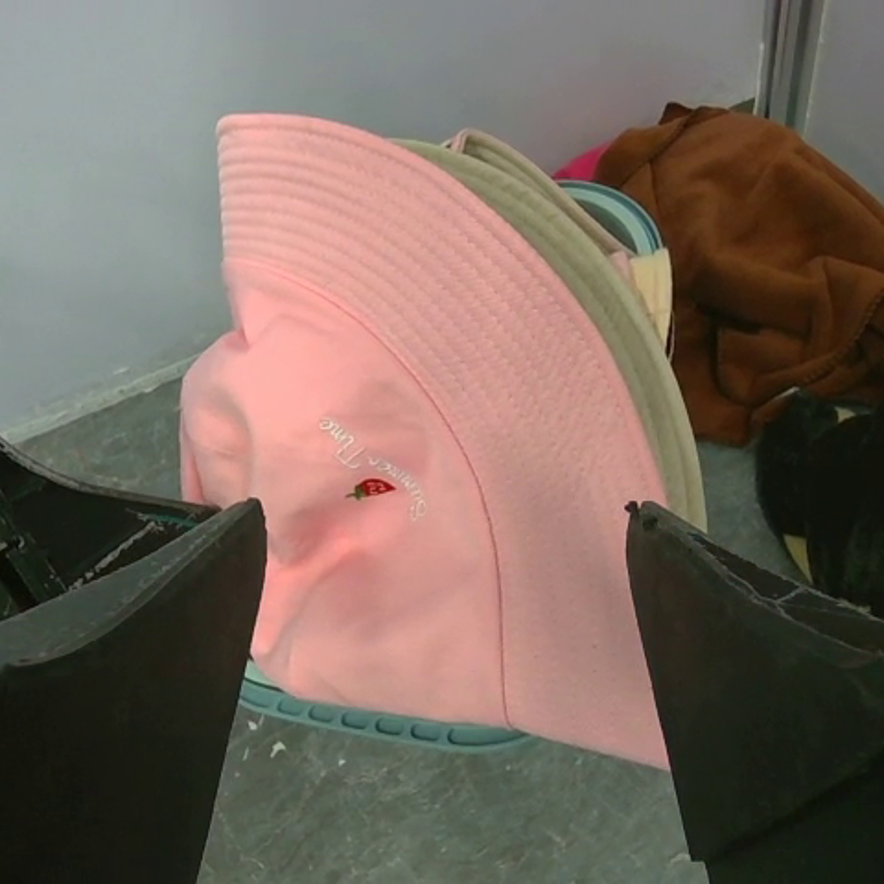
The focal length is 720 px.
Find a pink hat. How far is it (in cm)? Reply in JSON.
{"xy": [417, 461], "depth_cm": 25.4}
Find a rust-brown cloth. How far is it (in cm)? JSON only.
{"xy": [776, 258], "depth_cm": 47.4}
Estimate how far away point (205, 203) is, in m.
0.539
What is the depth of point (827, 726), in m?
0.071
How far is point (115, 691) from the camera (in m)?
0.082
